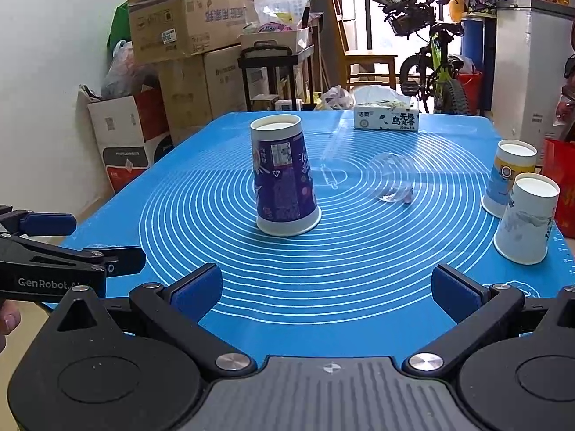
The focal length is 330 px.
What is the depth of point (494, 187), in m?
0.38
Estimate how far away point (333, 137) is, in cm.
64.6
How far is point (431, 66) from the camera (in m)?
1.56
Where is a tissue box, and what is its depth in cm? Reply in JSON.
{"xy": [392, 116], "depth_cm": 64.2}
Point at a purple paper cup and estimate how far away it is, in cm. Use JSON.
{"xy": [287, 205], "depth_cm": 36.4}
